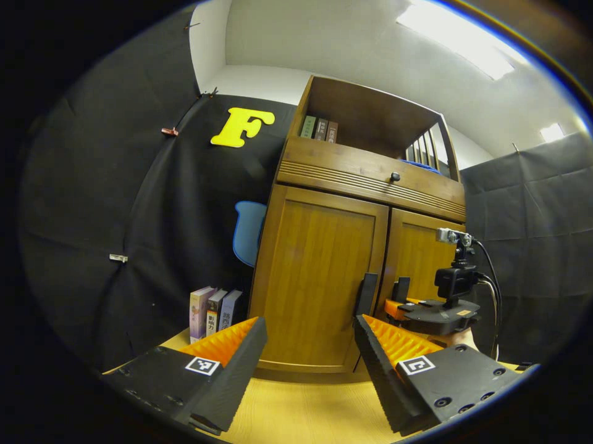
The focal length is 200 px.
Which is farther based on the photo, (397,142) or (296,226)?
(397,142)

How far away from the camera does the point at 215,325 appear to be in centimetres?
46.3

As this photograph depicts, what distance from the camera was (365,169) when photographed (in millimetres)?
459

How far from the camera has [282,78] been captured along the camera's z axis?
1.211m

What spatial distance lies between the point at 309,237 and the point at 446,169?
1.229m

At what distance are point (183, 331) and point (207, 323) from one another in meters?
0.166

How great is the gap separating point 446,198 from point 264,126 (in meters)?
0.967

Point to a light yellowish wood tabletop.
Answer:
(299, 413)

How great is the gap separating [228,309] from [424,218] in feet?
1.971

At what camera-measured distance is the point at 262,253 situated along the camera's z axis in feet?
1.313

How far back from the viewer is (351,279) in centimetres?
40.9

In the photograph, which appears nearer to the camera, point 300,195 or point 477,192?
point 300,195

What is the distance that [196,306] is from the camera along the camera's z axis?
463 millimetres

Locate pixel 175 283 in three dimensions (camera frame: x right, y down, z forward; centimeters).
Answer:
(-53.9, 30.4, 71.9)

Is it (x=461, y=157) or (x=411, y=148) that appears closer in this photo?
(x=411, y=148)

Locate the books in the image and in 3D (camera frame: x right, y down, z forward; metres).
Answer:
(212, 311), at (-0.240, 0.284, 0.468)

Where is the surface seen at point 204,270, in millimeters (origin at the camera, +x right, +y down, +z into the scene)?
(-401, 234, 765)

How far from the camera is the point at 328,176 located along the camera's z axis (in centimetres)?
44.8

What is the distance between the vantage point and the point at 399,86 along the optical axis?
4.621 feet
